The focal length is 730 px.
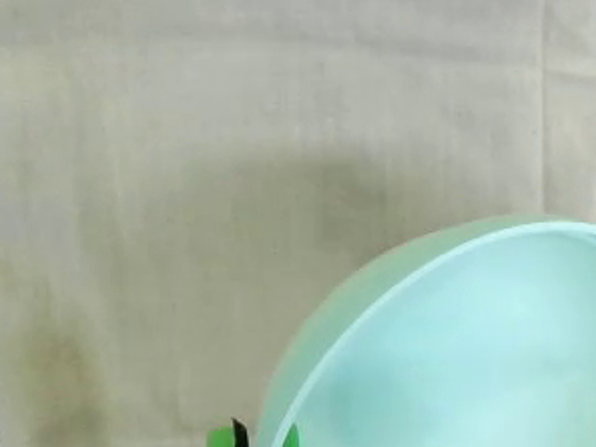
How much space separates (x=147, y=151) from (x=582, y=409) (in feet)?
0.449

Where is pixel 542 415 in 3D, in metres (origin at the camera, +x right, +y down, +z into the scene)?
(0.062, 0.048, 0.172)

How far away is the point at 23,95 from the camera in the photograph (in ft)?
0.619

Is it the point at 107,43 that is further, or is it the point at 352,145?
the point at 352,145

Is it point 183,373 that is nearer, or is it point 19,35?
point 19,35

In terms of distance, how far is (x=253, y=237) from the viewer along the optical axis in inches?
8.36

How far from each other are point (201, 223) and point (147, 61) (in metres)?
0.049

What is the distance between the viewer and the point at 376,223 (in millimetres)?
219

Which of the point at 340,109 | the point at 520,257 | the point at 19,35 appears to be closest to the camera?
the point at 520,257

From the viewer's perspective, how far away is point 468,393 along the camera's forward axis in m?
0.169

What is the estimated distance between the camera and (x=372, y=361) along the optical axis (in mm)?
163

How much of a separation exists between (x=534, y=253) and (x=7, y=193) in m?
0.140

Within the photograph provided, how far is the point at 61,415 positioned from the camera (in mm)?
207

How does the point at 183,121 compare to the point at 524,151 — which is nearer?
the point at 183,121

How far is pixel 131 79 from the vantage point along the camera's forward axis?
19.7cm

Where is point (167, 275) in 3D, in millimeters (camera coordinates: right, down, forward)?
(-38, 15, 209)

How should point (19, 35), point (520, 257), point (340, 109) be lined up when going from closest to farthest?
point (520, 257)
point (19, 35)
point (340, 109)

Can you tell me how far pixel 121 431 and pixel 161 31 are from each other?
4.77 inches

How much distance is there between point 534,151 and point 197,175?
0.354 feet

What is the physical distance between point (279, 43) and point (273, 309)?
0.079 meters

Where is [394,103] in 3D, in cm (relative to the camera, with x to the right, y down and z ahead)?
(2.9, -3.6, 21.5)

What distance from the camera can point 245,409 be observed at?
0.222 meters

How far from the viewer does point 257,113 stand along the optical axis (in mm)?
206
